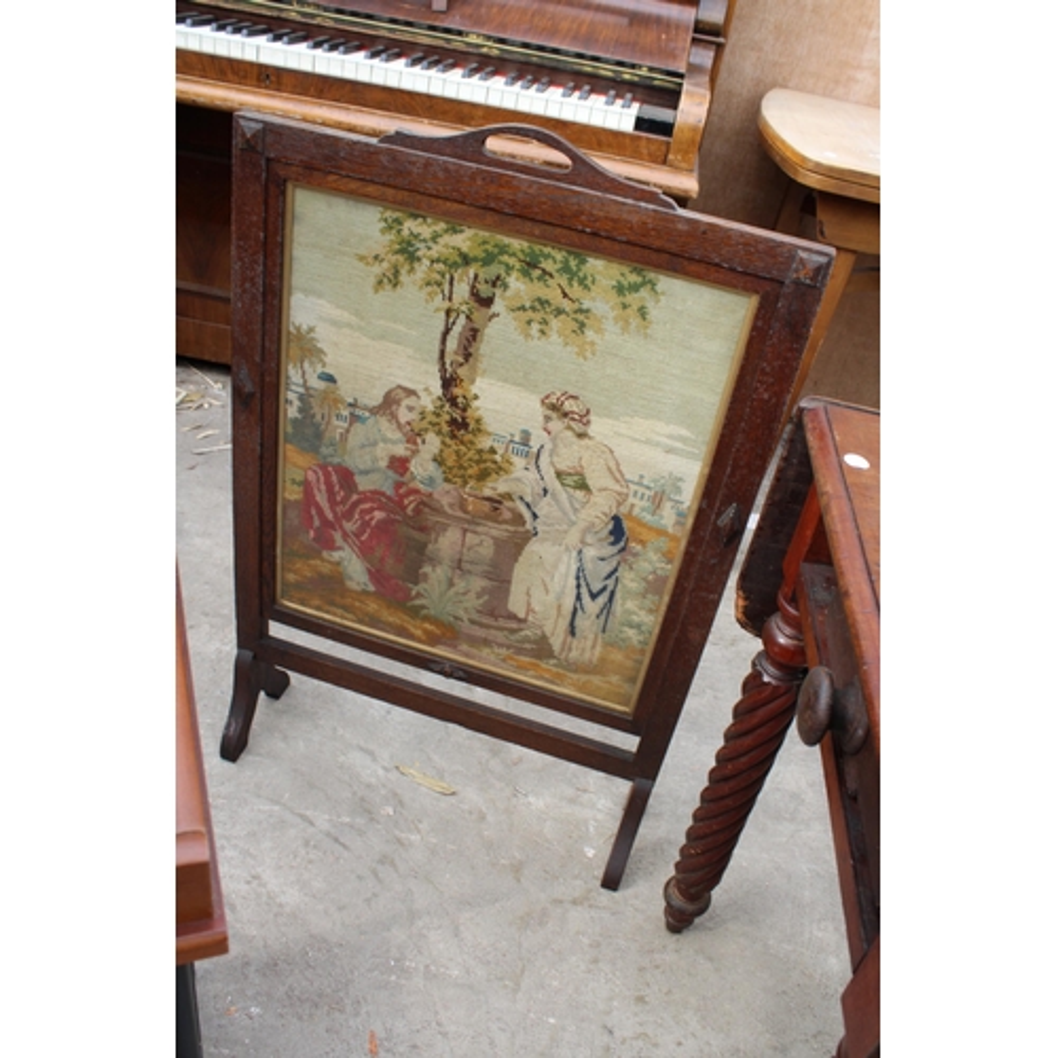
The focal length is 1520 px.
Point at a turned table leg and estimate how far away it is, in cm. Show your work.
Location: (737, 767)
Edges: (673, 932), (796, 610)
Apparent size = √((796 - 673)² + (932 - 610)²) = 345 px
Physical size ≈ 39.7 cm
Distance from the camera = focal length · physical size / apparent size = 1520 · 39.7 / 345 = 174.9 cm
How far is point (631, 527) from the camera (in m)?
1.674
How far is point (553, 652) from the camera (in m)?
1.794
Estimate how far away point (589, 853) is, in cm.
202.5
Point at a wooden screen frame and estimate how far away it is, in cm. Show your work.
Location: (563, 223)
Edges: (468, 134), (608, 883)
Apparent size = √((608 - 468)² + (883 - 134)²) = 762 px
Physical size ≈ 79.1 cm
Distance from the camera = focal length · physical size / apparent size = 1520 · 79.1 / 762 = 157.8 cm
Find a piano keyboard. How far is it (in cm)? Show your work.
Location: (417, 70)
Edges: (176, 28), (671, 121)
Apparent size = √((671 - 176)² + (121 - 28)²) = 504 px
Physical size ≈ 78.0 cm
Distance from the camera = focal length · physical size / apparent size = 1520 · 78.0 / 504 = 235.2 cm
